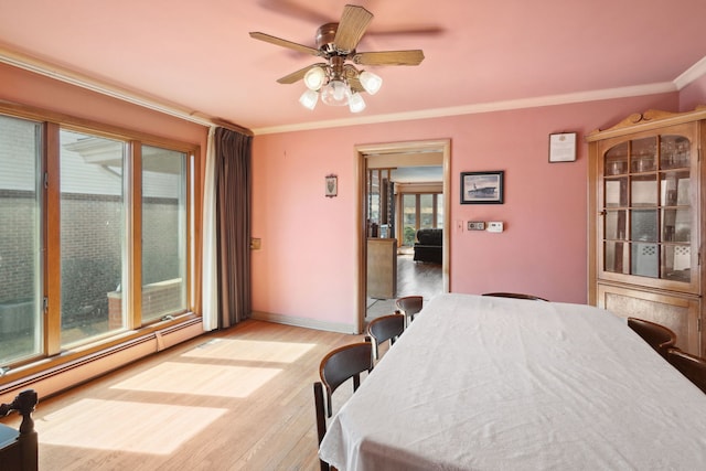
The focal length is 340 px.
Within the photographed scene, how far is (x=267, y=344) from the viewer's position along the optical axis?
11.9 feet

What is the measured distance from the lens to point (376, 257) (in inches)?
222

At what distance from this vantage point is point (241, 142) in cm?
424

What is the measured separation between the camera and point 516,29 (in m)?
1.97

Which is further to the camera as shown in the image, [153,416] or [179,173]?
[179,173]

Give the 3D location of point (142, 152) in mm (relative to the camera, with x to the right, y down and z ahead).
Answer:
(-2032, -800, 3318)

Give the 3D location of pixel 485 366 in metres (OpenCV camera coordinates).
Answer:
(0.52, 0.52, 1.35)

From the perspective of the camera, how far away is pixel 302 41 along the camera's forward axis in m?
2.14

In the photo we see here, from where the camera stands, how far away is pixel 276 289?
14.5 feet

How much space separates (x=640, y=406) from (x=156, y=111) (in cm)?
404

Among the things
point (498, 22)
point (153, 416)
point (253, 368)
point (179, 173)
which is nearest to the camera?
point (498, 22)

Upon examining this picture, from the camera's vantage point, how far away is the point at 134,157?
3189mm

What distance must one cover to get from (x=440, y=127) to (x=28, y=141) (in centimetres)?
346

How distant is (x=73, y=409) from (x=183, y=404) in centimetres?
74

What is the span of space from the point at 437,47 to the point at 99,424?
3.27m

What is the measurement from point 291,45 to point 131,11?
3.02ft

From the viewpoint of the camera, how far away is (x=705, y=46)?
85.5 inches

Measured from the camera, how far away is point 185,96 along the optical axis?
124 inches

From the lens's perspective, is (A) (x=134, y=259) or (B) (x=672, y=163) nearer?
(B) (x=672, y=163)

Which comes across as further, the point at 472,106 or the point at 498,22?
the point at 472,106

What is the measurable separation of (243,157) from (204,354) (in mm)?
2352

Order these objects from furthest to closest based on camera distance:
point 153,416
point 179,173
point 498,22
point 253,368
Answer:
point 179,173 → point 253,368 → point 153,416 → point 498,22

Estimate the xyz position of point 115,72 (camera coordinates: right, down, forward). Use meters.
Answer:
(-1.79, -1.23, 2.59)
